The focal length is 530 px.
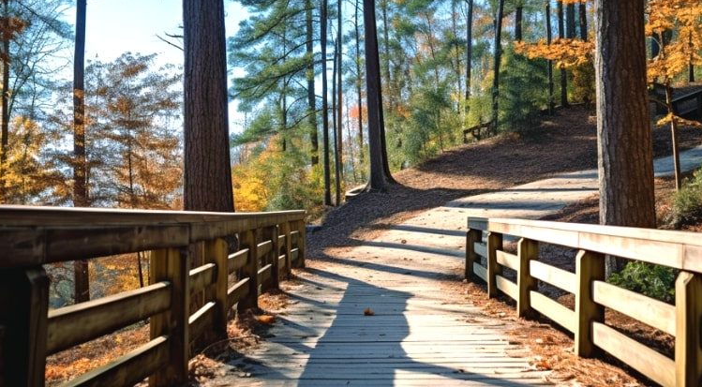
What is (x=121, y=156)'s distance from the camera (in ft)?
52.1

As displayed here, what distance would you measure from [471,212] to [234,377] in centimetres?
1172

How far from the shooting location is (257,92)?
21.1m

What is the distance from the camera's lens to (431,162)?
23.0m

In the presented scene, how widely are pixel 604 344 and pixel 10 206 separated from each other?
355 centimetres

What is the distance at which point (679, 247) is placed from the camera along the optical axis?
2.62 m

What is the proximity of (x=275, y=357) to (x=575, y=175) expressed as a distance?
1548cm

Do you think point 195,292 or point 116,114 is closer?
point 195,292

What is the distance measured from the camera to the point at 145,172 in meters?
16.4

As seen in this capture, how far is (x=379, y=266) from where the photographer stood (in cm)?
1017

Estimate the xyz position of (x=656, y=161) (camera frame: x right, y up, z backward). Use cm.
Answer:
(967, 101, -1678)

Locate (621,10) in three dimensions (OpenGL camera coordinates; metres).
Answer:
(2.89, 1.95, -5.66)

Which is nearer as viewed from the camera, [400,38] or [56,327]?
[56,327]

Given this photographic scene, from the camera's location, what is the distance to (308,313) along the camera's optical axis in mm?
5899

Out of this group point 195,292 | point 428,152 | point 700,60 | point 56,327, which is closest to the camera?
point 56,327

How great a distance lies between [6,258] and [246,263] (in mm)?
3549

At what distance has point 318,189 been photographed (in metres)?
27.2

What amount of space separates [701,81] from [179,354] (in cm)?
3513

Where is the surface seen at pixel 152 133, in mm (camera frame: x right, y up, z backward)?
(-6260, 1889, -16580)

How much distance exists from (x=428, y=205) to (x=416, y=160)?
8884 millimetres

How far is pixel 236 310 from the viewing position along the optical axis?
5636 millimetres

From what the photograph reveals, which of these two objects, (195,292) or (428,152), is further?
(428,152)

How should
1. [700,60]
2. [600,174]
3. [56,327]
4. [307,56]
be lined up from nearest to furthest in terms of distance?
[56,327], [600,174], [700,60], [307,56]
